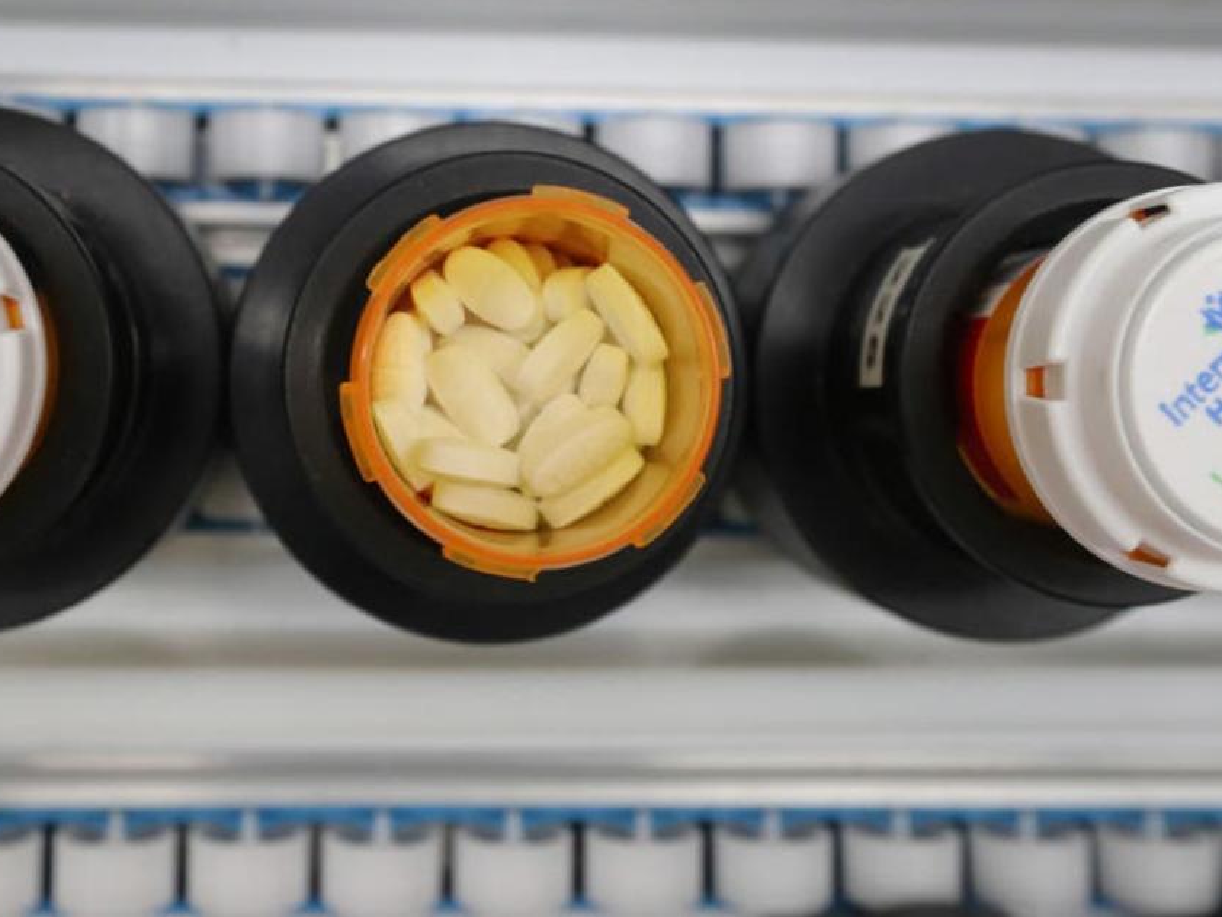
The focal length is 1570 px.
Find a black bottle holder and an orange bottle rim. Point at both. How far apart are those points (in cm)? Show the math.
Black bottle holder: pixel (98, 369), depth ~ 23.5 cm
Orange bottle rim: pixel (391, 298), depth ~ 21.6 cm
Gap across the image ~ 4.7 cm
Depth gap = 23.5 - 21.6 = 1.9 cm
Straight-line distance = sqrt(gap across the image**2 + depth gap**2) = sqrt(4.7**2 + 1.9**2) = 5.1 cm
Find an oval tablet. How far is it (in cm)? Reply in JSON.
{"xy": [593, 490], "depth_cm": 22.2}
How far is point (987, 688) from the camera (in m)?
0.283
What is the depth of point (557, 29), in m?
0.310
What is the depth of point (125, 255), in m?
0.256
